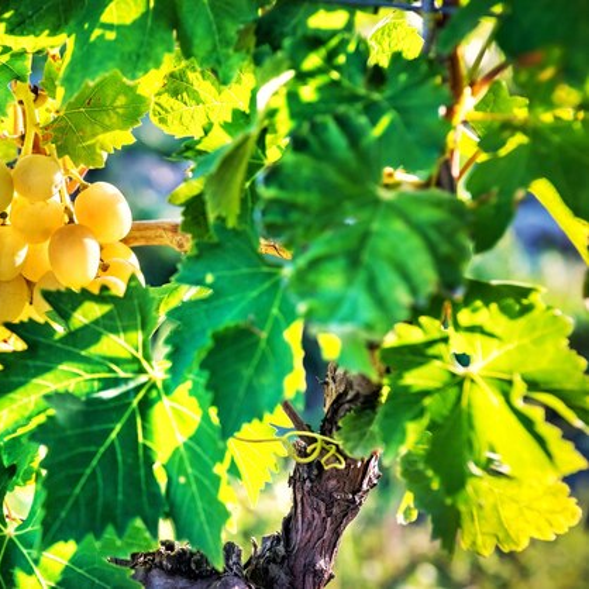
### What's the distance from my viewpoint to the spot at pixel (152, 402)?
45.2 centimetres

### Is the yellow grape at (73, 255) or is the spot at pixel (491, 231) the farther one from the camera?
the yellow grape at (73, 255)

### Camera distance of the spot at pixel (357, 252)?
36.3 centimetres

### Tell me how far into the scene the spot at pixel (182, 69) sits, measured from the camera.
51.4 centimetres

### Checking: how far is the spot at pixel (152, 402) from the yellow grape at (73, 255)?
6.5 centimetres

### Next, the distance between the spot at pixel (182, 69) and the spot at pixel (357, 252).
17.1 centimetres

